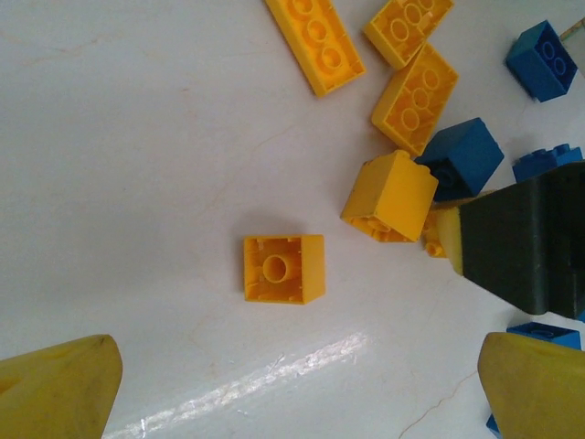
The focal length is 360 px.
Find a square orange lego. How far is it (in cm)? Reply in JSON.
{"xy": [283, 264], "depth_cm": 17.3}
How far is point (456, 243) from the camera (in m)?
0.176
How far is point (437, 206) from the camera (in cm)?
21.5
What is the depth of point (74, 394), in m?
0.077
